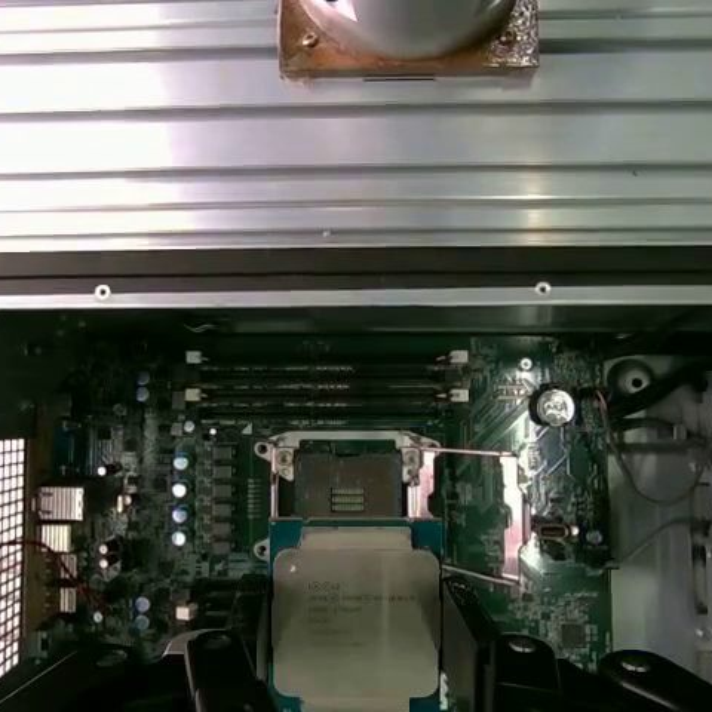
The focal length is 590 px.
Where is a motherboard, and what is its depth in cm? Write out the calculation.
Location: (157, 497)
Opposite edges: (37, 488), (607, 503)
Size in the image = √((607 - 37)² + (503 - 488)²) = 570 px
Real size ≈ 30.4 cm
Distance = focal length · real size / size in the image = 590 · 30.4 / 570 = 31.5 cm
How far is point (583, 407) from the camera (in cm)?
32.5
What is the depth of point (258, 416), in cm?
33.0
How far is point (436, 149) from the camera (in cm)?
35.6
